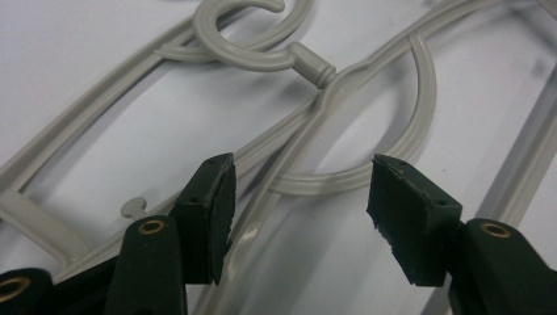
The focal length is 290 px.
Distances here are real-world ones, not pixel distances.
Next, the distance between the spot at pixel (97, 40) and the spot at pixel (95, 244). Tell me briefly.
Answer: About 129 millimeters.
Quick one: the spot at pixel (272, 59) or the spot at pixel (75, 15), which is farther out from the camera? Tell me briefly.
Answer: The spot at pixel (75, 15) is deeper.
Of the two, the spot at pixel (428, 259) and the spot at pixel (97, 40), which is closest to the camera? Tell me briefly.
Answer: The spot at pixel (428, 259) is closer.
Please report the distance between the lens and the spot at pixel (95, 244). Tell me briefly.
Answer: 126 millimeters from the camera.
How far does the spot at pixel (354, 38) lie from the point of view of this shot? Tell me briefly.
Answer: Somewhere near 186 millimeters.
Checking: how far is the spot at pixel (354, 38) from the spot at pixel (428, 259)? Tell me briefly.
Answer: Around 155 millimeters, point to point.
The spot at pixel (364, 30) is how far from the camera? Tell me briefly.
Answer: About 190 millimeters.
